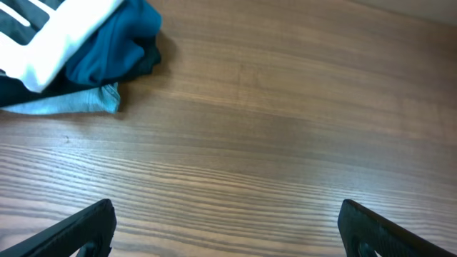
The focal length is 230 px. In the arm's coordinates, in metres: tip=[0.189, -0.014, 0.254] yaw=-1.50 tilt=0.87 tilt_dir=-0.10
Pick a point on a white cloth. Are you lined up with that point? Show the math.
White cloth: pixel (32, 63)
Where the gripper would land if it went straight down: (191, 220)
Offset right in the picture ≈ -0.204 m
Offset up in the picture ≈ 0.169 m
Picture right, in the arm's axes = (cos(yaw), sin(yaw)) = (cos(-1.50), sin(-1.50)) = (0.071, -0.997)
Picture up, in the arm's axes = (-sin(yaw), cos(yaw)) = (0.997, 0.071)
Move = offset right × picture right + offset up × picture up = -0.204 × (0.071, -0.997) + 0.169 × (0.997, 0.071) = (0.154, 0.215) m
Target = tip + move = (0.189, -0.014) + (0.154, 0.215) = (0.343, 0.201) m
Distance to move = √(0.154² + 0.215²) = 0.264 m
Lined up (within 0.02 m)? 0.264 ≥ 0.02, so no
